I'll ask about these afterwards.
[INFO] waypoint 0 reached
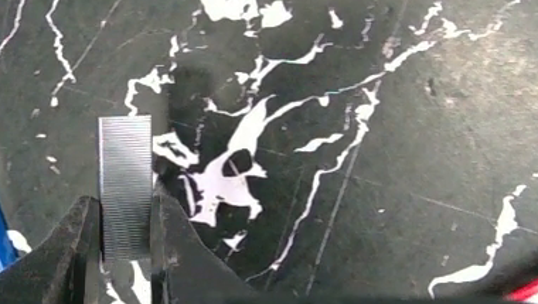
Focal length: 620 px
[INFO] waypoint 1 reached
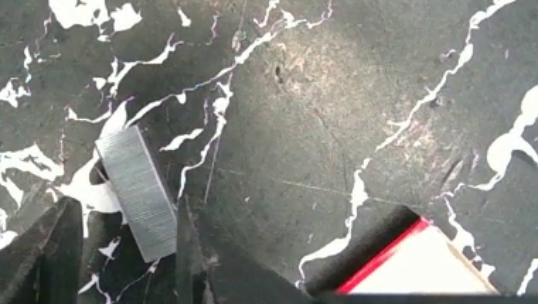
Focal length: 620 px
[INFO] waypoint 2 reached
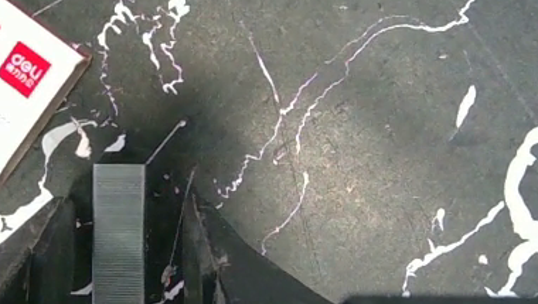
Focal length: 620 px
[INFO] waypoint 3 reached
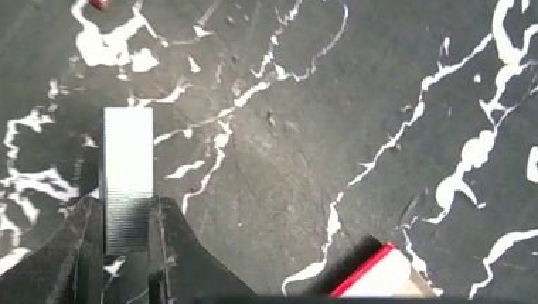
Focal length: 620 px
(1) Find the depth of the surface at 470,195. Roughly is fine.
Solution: 21 centimetres
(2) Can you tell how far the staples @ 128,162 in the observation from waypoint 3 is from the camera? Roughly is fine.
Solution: 14 centimetres
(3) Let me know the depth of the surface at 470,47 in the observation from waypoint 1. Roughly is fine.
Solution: 17 centimetres
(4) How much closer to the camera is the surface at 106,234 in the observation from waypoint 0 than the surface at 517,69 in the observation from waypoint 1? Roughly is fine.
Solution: 3 centimetres
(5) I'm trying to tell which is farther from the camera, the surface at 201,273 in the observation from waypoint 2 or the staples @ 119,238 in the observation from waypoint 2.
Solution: the staples @ 119,238 in the observation from waypoint 2
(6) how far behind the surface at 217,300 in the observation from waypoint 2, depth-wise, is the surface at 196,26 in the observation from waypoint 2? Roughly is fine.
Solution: 6 centimetres
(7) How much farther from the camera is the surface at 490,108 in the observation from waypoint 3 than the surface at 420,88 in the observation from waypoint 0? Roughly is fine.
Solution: 5 centimetres
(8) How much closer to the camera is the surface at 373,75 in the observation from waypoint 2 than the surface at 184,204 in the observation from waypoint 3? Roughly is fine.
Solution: 3 centimetres
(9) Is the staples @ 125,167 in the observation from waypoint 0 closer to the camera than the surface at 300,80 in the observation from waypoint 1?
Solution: yes
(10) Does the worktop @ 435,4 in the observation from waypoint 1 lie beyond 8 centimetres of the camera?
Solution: yes
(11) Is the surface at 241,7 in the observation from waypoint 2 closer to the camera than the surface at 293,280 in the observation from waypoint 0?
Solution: yes
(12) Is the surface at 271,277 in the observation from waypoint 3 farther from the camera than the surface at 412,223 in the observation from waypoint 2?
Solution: yes
